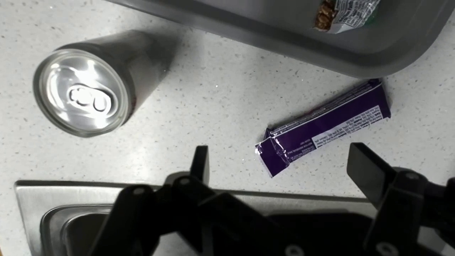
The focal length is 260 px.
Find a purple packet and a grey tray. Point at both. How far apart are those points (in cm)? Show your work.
Purple packet: pixel (357, 108), depth ≈ 25.1 cm
Grey tray: pixel (368, 52), depth ≈ 24.3 cm
Difference across the image ≈ 5.3 cm
Depth difference = 25.1 - 24.3 = 0.8 cm
Straight-line distance = √(difference across the image² + depth difference²) = √(5.3² + 0.8²) = 5.4 cm
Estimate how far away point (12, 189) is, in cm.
30.2
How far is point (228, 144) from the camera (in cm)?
28.5
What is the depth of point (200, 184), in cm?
11.0
